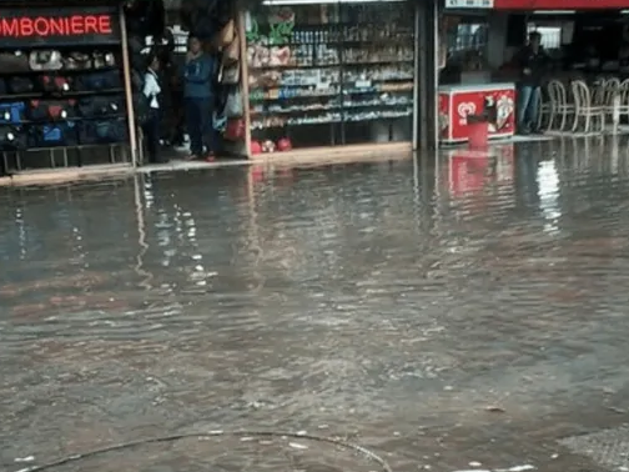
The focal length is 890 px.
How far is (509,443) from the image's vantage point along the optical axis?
3.55 m

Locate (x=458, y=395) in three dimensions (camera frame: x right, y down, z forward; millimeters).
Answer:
(663, 732, 4060)

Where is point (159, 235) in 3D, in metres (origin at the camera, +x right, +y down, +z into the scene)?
(-1.34, -0.01, 7.75)

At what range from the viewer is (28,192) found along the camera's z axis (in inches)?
411

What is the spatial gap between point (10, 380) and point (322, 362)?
5.08ft

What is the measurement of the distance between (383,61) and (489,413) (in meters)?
9.98

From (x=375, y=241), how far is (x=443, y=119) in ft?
22.1

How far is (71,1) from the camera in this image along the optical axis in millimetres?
11154

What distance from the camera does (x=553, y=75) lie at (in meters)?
15.7

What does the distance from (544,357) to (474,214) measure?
3.75 meters

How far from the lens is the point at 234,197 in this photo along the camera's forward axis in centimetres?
954

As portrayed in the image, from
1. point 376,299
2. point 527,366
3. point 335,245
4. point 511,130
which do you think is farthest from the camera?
point 511,130

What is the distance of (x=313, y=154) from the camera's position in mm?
13007

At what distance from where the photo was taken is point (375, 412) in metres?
3.92

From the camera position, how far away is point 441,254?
21.9 ft

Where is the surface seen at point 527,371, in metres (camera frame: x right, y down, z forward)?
(1.04, 0.66, 4.30)

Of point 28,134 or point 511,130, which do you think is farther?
point 511,130

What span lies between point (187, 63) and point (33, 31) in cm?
216

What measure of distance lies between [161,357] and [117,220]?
13.2 feet

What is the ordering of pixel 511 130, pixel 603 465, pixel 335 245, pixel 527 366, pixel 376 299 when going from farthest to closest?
1. pixel 511 130
2. pixel 335 245
3. pixel 376 299
4. pixel 527 366
5. pixel 603 465

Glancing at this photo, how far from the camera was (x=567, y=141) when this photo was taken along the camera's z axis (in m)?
13.7

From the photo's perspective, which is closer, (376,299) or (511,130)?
(376,299)
